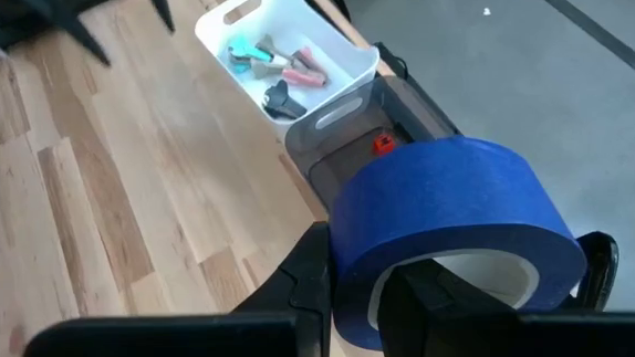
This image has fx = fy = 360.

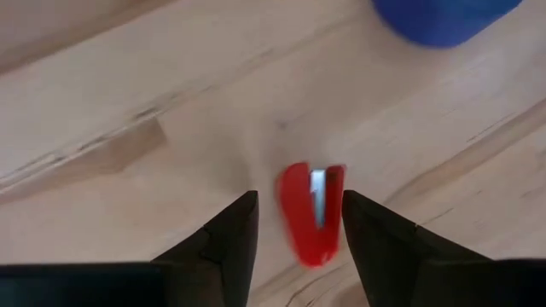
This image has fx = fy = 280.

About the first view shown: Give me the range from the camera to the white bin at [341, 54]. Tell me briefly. Roughly 441 millimeters.
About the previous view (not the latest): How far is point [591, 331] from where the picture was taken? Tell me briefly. 35 millimeters.
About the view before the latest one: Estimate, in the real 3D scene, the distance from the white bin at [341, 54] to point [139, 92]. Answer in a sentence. I'd say 280 millimeters.
